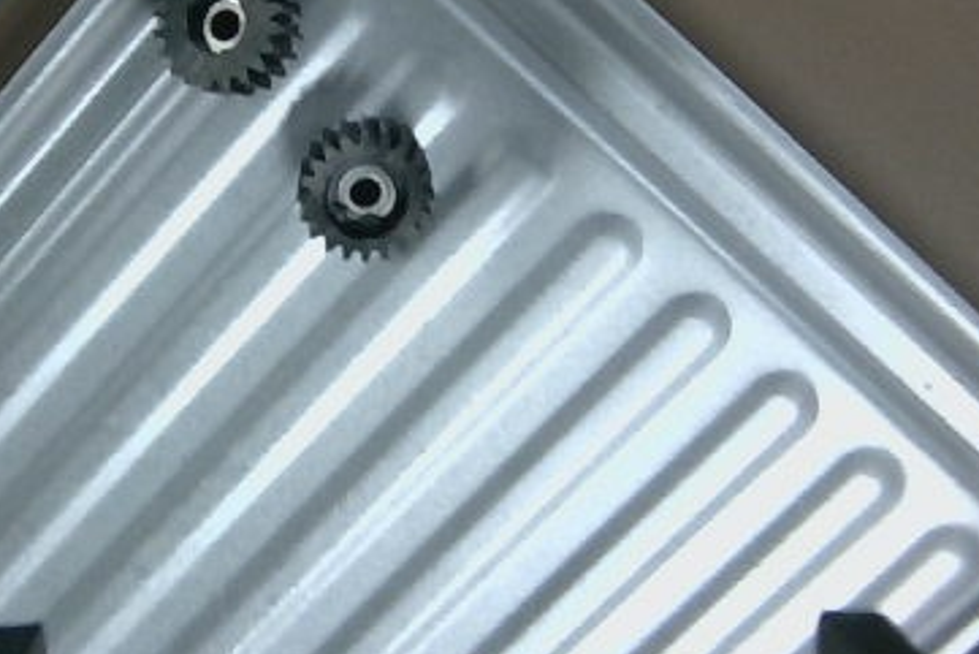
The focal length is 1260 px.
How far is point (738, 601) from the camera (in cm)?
22.0
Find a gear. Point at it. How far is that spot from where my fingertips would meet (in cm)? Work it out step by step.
Where the fingertips would meet: pixel (423, 647), depth: about 16.0 cm
Gear: pixel (364, 191), depth: about 20.4 cm
Forward = object depth - fingertip depth = 20.4 - 16.0 = 4.4 cm
Right of the fingertips: about -0.6 cm
Down from the fingertips: about -5.8 cm
Total distance = sqrt(forward^2 + right^2 + down^2) = sqrt(4.4^2 + (-0.6)^2 + (-5.8)^2) = 7.3 cm
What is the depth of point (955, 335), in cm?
20.7
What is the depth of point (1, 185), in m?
0.211
